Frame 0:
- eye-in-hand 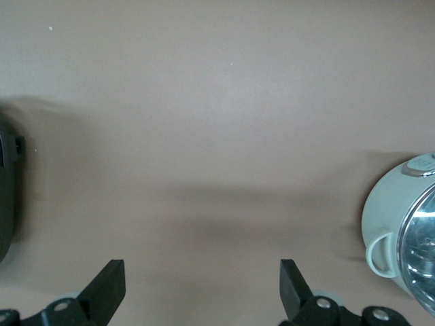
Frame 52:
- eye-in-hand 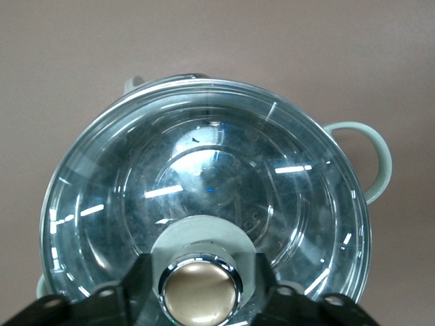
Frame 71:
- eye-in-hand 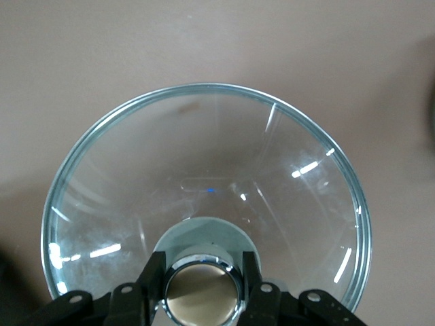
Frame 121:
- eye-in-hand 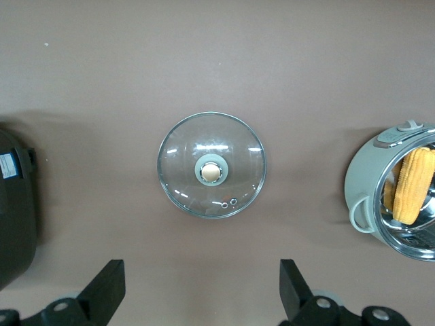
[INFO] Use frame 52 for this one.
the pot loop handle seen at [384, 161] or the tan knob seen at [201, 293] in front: The tan knob
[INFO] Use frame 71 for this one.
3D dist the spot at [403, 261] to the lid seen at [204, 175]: 0.40 m
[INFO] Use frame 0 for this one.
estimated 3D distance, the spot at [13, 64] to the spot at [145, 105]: 0.28 m
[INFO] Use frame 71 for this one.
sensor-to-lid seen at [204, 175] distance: 0.32 m
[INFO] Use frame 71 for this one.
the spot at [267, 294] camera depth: 0.11 m
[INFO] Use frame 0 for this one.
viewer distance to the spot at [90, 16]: 0.50 m
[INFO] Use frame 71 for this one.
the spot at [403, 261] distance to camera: 0.46 m
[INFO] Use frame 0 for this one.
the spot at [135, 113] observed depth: 0.52 m
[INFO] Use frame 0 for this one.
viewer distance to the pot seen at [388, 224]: 0.41 m
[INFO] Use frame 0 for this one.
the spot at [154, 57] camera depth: 0.50 m
